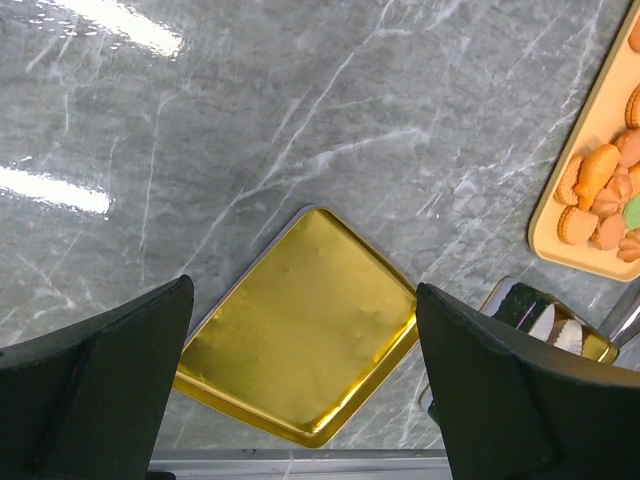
Operator: If this photo were flipped vertically, which side would the orange cookie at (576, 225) be on, left or right?
a: left
b: right
Robot: b
Operator: If the gripper and the orange cookie were listed in the camera's left-to-right order, would the orange cookie come first?
a: yes
b: no
Robot: b
